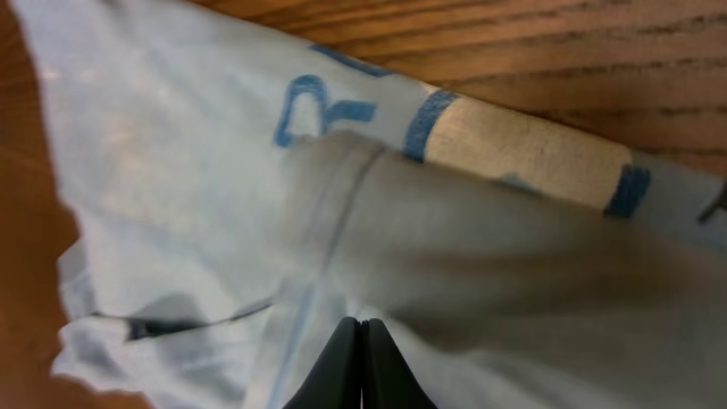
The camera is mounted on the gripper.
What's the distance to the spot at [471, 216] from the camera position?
Around 9.8 centimeters.
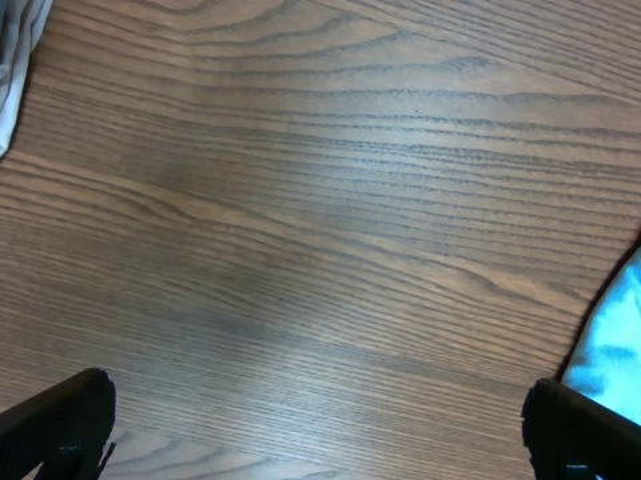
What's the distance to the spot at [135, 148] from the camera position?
Around 24.9 centimeters.
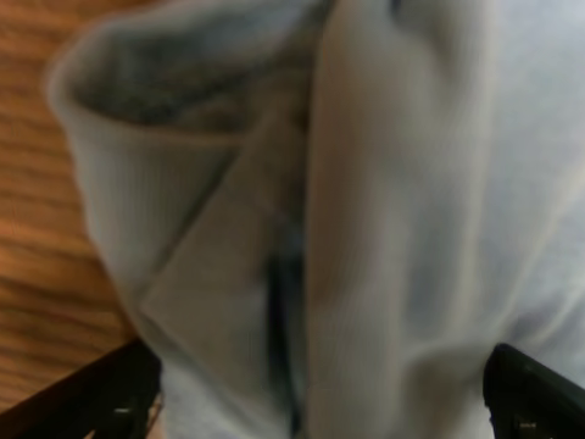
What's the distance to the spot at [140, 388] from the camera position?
Around 9.1 centimeters.
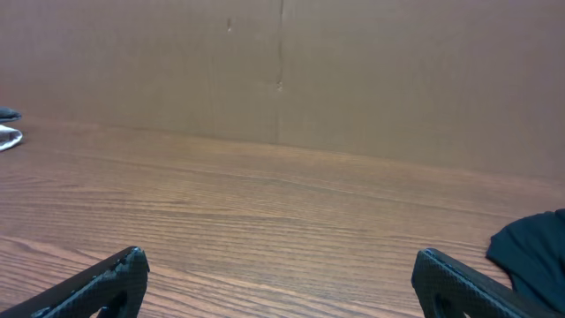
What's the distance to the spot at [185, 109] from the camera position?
Around 64.6 centimeters.
